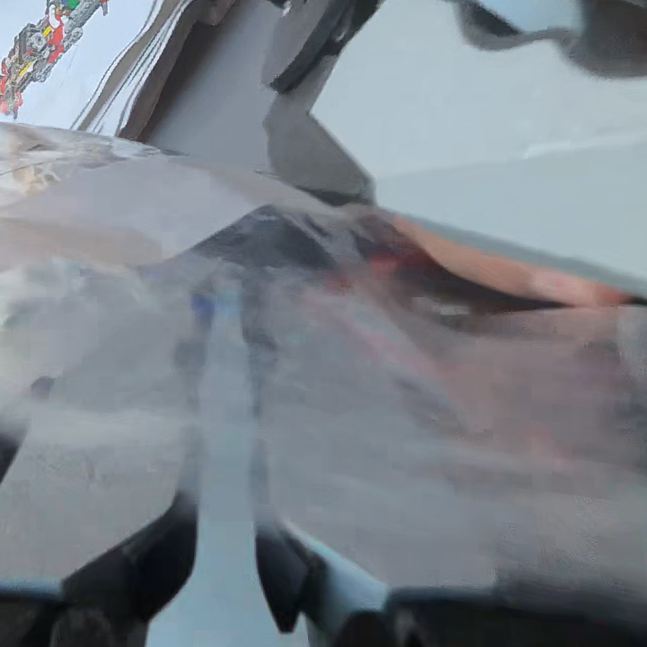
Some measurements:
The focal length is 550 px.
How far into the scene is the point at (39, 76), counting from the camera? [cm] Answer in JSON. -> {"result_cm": 36.0}
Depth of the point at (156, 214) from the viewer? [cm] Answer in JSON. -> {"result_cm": 10.2}
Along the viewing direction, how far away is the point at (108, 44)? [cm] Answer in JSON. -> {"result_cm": 34.2}
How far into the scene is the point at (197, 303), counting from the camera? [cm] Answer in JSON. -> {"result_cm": 9.4}
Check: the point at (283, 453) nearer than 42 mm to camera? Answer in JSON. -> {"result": false}
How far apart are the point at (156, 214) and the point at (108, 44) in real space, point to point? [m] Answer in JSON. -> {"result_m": 0.310}
